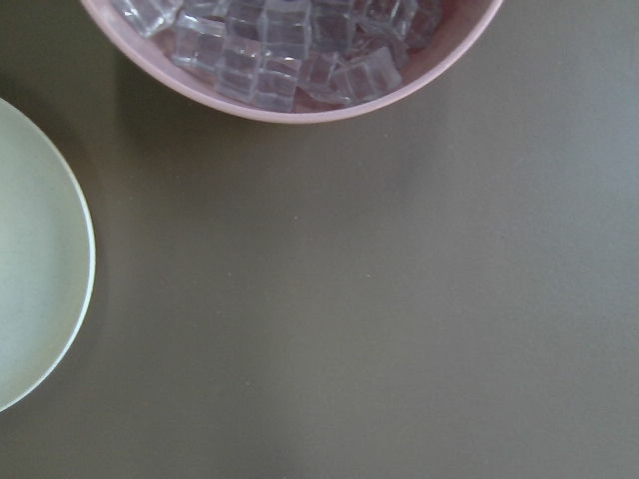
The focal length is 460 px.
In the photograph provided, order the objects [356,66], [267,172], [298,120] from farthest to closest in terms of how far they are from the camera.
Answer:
[267,172]
[356,66]
[298,120]

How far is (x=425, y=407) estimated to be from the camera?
0.30 m

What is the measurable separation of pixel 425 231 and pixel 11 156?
256 mm

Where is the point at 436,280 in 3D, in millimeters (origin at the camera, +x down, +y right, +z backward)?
(27, 74, -294)

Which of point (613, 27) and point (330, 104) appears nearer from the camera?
point (330, 104)

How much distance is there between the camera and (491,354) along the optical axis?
29.8 centimetres

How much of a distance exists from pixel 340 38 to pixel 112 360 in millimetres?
234

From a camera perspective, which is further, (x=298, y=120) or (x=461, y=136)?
(x=461, y=136)

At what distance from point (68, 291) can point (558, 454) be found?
12.93 inches

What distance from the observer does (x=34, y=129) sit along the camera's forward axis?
26.2 centimetres

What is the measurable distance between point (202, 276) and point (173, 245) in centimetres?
2.6

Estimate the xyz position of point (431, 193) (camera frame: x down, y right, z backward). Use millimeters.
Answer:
(-28, 70, -292)

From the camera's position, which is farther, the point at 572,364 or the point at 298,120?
the point at 572,364

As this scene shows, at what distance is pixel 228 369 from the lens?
29.1 cm

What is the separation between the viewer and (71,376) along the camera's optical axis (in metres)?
0.29

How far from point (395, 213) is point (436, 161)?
0.04 m

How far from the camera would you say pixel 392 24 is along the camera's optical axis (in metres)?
0.23

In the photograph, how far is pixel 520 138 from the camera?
29.3 centimetres

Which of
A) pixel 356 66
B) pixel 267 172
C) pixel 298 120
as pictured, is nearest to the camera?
pixel 298 120

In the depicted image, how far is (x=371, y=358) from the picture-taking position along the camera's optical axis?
295 mm

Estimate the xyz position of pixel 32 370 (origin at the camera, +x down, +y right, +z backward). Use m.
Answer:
(0.079, -0.171, -0.273)

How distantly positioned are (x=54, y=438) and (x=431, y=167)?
0.29 meters

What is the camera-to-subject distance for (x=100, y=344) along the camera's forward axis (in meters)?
0.29
